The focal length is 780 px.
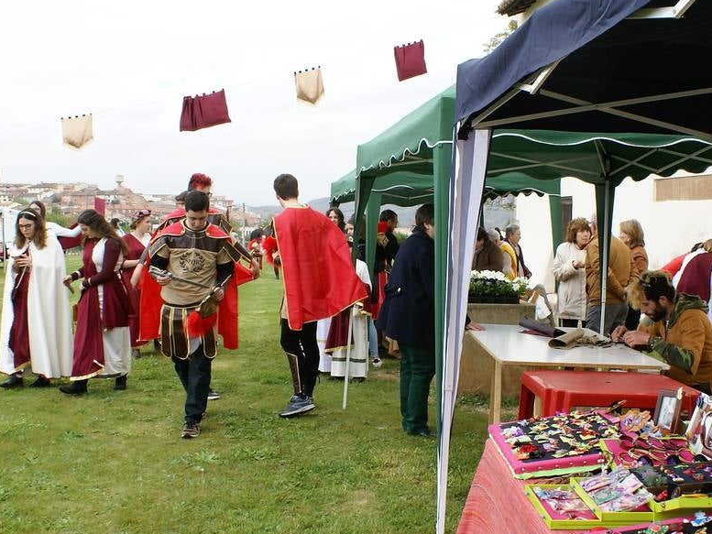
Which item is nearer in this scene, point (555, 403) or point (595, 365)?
point (555, 403)

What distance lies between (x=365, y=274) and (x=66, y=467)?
3763 mm

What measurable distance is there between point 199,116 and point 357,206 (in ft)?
15.4

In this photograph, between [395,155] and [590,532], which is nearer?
[590,532]

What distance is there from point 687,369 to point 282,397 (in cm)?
385

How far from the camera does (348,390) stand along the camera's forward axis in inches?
293

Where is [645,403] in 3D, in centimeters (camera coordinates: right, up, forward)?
(140, -66, 375)

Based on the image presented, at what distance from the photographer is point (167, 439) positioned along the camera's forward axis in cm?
569

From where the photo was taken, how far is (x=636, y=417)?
302cm

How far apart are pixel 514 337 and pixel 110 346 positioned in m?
3.94

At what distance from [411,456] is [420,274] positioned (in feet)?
4.24

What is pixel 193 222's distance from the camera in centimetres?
544

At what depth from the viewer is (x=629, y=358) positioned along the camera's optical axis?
477 centimetres

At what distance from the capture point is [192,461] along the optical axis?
16.8 ft

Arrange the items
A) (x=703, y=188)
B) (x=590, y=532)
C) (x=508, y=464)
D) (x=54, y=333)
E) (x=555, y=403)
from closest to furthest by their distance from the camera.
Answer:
(x=590, y=532) → (x=508, y=464) → (x=555, y=403) → (x=54, y=333) → (x=703, y=188)

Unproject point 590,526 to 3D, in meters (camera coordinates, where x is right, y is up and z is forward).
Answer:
(0.64, -0.70, 2.08)

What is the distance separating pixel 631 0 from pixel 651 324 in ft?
9.96

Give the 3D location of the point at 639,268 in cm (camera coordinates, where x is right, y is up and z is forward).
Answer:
(301, -3, 828)

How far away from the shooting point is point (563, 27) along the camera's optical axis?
7.31ft

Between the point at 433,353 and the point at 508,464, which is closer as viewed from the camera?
the point at 508,464

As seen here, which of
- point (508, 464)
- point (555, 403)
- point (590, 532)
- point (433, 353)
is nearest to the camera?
point (590, 532)

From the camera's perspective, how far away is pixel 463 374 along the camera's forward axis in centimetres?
706

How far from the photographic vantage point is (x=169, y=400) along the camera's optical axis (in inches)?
276
